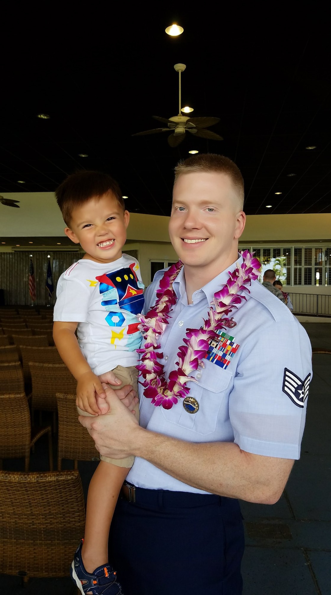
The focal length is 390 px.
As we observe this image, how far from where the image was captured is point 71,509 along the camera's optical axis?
139cm

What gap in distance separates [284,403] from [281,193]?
12.1m

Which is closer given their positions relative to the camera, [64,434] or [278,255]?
[64,434]

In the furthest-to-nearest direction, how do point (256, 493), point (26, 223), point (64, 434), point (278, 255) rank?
point (278, 255) > point (26, 223) > point (64, 434) > point (256, 493)

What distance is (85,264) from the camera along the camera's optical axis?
5.15ft

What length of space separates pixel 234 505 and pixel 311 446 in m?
2.80

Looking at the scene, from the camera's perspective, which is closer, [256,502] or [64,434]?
[256,502]

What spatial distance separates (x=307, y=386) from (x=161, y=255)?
16.6 m

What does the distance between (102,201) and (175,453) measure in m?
1.01

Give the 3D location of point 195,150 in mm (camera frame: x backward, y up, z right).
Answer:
(-8344, 3191, 652)

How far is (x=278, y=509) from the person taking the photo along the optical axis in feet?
8.96

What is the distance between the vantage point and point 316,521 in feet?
8.52

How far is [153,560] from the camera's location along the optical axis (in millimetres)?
1191

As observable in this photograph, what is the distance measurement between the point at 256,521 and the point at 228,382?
1.96 meters

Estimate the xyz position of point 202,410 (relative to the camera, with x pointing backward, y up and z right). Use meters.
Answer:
(-1.19, -0.35, 0.11)

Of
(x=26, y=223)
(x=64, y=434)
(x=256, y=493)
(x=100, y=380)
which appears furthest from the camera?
(x=26, y=223)

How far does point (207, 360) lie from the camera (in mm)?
1235

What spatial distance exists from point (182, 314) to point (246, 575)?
1.65m

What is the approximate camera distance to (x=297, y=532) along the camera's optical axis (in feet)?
8.10

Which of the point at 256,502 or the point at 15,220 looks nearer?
the point at 256,502

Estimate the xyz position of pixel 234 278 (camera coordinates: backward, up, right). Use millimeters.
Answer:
(-1329, 66, 237)

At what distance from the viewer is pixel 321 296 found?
1734cm

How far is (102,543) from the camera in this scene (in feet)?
4.17
